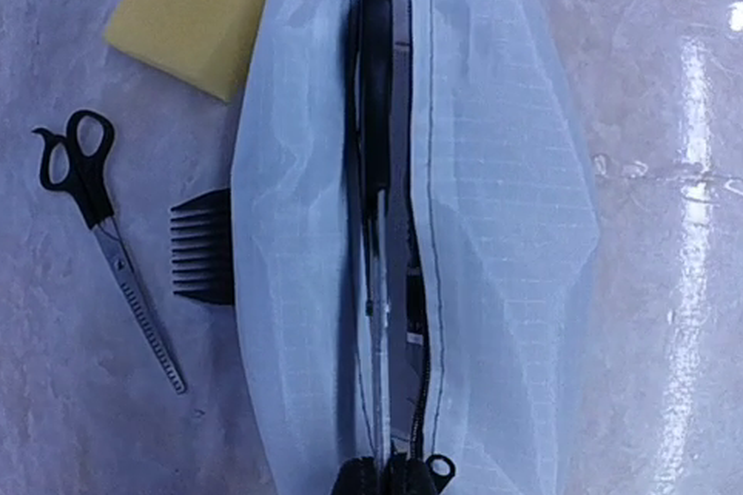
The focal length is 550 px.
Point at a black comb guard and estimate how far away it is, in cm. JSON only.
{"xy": [205, 245], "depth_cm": 23.3}
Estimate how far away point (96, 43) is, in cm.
26.5
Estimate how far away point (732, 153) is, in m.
0.191
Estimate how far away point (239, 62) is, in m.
0.227
